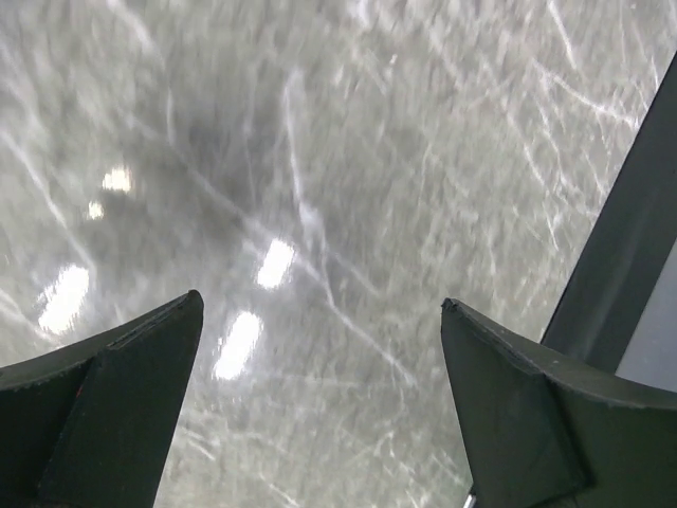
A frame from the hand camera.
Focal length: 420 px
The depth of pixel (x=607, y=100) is 0.364 metres.
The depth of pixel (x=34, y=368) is 0.080 metres.
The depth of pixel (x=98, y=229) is 0.230 metres.
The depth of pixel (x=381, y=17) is 0.270 metres.
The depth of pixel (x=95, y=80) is 0.217 metres.
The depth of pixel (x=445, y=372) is 0.350 metres.
